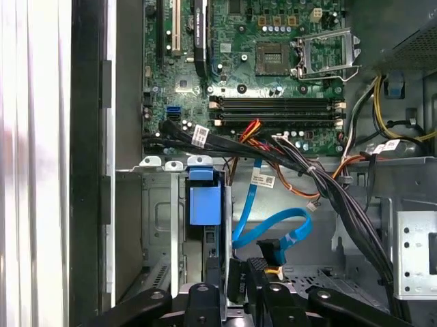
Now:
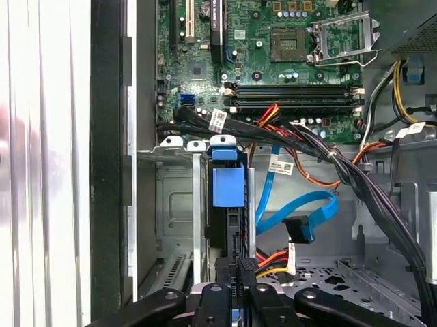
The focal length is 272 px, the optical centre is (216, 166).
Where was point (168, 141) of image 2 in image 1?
[147, 161]
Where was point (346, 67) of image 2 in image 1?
[329, 81]
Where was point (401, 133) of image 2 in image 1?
[378, 148]
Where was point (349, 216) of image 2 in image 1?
[330, 227]
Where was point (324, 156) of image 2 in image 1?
[304, 170]
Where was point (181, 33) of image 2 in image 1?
[168, 46]
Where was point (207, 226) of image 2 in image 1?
[184, 243]
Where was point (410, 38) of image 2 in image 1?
[388, 57]
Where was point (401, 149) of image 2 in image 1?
[378, 165]
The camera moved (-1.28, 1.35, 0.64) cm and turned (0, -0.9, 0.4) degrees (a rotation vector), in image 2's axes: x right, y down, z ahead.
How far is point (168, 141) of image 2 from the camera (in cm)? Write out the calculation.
Match in image 1: (147, 161)
Lens distortion: small
With the camera's turn undone = (147, 161) rotated by (0, 0.9, -0.4) degrees = (151, 161)
Shift in y = 161 − 141 = 20 px
Pixels from centre = 161 − 166 = -5 px
Depth = (focal length × move down − pixels from centre × move ahead) / shift = (272 × 1.35 − (-5) × 0.64) / 20 = (367.2 − (-3.2)) / 20 = 370.4 / 20 = 18.5 cm
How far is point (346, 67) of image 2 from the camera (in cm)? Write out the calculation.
Match in image 1: (329, 81)
Lens distortion: small
With the camera's turn undone = (329, 81) rotated by (0, 0.9, -0.4) degrees = (333, 80)
Shift in x = 333 − 346 = -13 px
Pixels from centre = 333 − 216 = 117 px
Depth = (focal length × move right − pixels from centre × move ahead) / shift = (272 × (-1.28) − 117 × 0.64) / (-13) = (-348.16 − 74.88) / (-13) = -423.04 / (-13) = 32.5 cm
